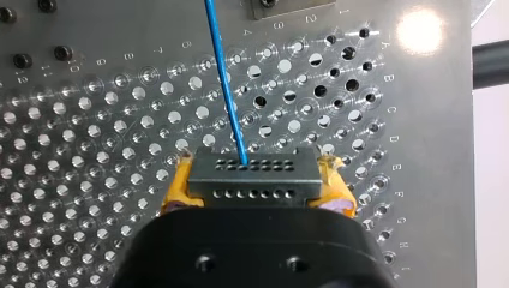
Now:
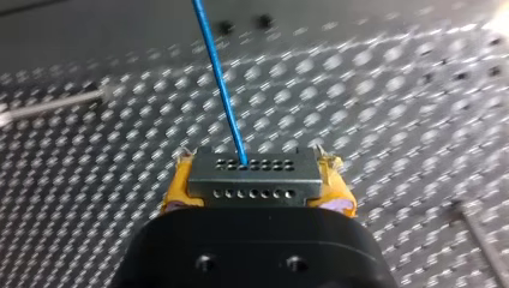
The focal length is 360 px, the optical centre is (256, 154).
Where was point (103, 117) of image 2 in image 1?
out of view
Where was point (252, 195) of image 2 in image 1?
moved
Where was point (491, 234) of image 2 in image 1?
hidden
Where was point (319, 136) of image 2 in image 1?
[142, 169]
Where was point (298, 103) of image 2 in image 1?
[112, 138]
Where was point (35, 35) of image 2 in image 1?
out of view
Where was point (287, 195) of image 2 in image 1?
moved
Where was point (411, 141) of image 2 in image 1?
hidden
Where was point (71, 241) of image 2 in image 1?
out of view
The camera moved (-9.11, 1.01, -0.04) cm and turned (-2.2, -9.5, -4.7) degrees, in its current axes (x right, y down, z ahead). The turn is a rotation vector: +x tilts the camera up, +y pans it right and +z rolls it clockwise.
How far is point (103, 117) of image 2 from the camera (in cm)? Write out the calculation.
Match in image 1: out of view, so can't triangulate
Depth by eye ≈ 33.0 cm
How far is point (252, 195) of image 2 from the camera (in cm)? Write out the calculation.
Match in image 1: it moved, so can't triangulate
Depth by eye ≈ 11.4 cm
